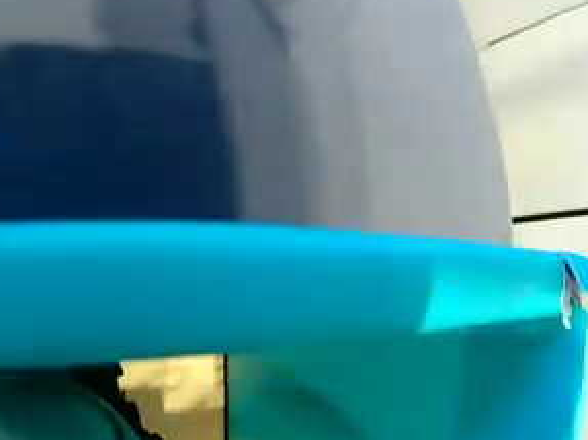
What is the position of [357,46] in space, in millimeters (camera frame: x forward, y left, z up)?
(241, -43, 102)

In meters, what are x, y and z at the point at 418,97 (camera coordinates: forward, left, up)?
(0.262, -0.083, 0.078)

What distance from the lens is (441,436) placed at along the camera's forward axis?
0.074 metres

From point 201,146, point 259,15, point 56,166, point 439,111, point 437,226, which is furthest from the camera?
point 439,111

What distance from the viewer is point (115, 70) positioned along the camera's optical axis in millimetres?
164

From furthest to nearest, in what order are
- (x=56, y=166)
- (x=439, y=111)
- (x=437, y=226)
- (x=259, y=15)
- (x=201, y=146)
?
(x=439, y=111) → (x=437, y=226) → (x=259, y=15) → (x=201, y=146) → (x=56, y=166)

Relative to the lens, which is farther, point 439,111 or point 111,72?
point 439,111

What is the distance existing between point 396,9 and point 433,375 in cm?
26.6

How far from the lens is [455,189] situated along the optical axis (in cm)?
26.6

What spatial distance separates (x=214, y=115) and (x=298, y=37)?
0.073 m

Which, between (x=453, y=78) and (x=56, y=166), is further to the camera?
(x=453, y=78)

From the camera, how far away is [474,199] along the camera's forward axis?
27.6 cm

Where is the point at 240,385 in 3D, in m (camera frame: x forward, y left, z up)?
(0.151, 0.018, -0.061)

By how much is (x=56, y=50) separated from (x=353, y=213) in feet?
0.506

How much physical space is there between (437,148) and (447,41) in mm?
102

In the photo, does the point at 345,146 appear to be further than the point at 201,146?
Yes

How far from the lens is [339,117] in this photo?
221 mm

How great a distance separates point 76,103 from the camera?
0.153 metres

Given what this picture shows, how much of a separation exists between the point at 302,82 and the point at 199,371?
0.475 ft

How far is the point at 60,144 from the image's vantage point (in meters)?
0.147

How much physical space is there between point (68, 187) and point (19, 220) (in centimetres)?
2.3

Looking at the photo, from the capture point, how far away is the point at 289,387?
12.4cm

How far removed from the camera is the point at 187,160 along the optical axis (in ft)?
0.568
